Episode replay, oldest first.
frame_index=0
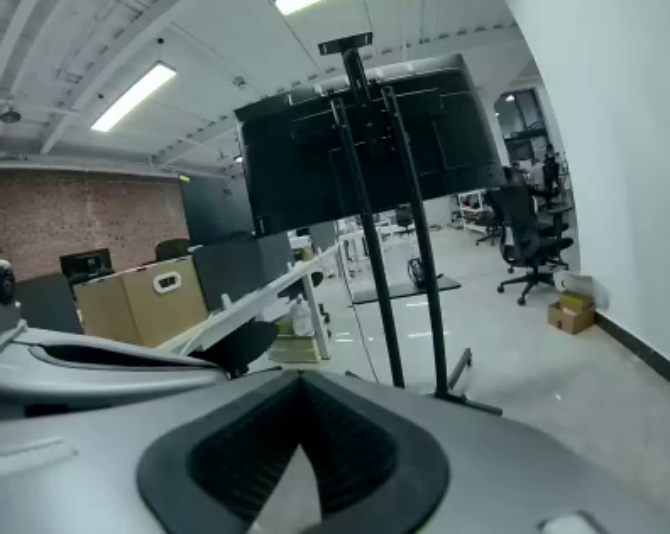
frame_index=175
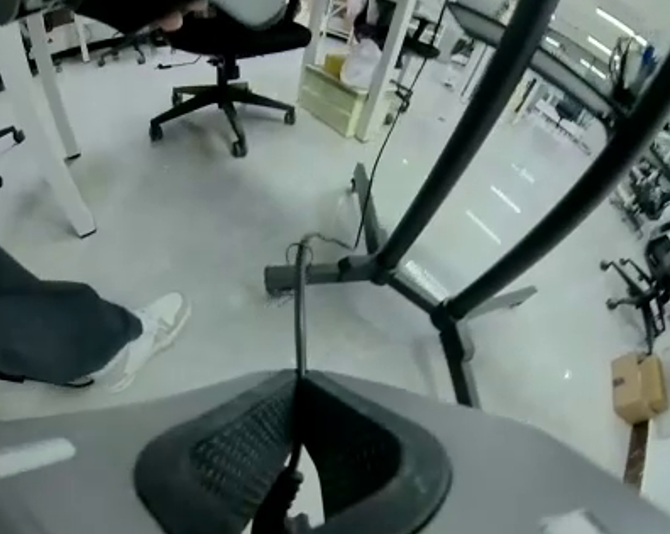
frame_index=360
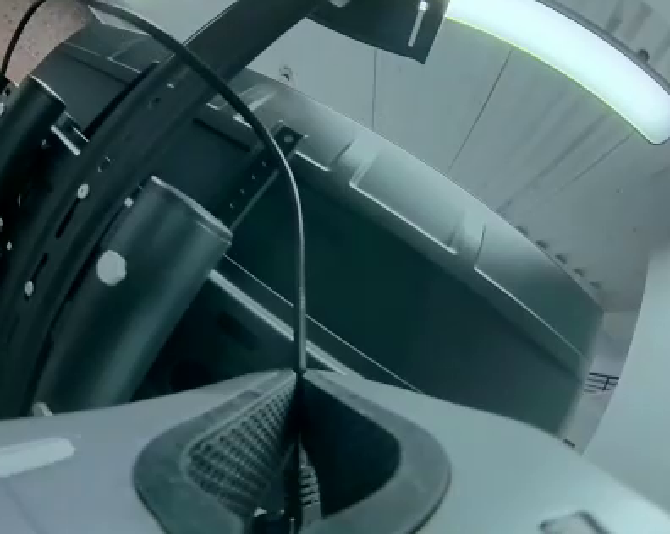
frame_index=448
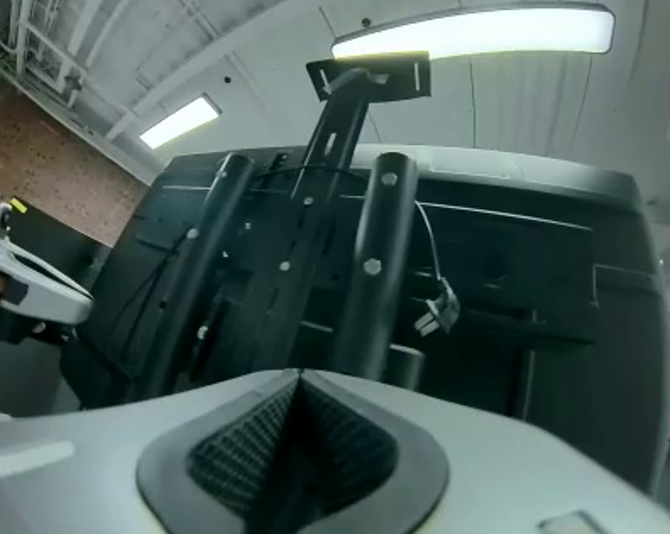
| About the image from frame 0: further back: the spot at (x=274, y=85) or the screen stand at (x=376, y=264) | The spot at (x=274, y=85) |
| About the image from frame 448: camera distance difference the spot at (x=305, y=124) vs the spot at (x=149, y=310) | 5 feet |
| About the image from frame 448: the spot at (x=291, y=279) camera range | 1 foot |
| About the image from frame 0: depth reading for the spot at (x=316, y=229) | 7 feet |
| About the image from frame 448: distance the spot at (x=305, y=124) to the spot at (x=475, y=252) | 7 feet |
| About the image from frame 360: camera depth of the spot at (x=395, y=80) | 5 feet |
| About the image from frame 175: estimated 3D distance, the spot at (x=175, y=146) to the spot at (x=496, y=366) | 4 feet |
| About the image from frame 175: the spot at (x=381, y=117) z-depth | 4 feet |
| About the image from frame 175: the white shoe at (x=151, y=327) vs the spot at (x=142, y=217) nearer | The white shoe at (x=151, y=327) |
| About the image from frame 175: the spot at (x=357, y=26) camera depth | 4 feet |
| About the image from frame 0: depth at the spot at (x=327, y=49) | 3 feet |
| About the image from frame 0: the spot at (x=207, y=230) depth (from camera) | 3 feet |
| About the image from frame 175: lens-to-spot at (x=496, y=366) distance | 2 feet |
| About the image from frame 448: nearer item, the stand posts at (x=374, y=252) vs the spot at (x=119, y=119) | The stand posts at (x=374, y=252) |
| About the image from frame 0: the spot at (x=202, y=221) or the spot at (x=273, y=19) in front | The spot at (x=202, y=221) |
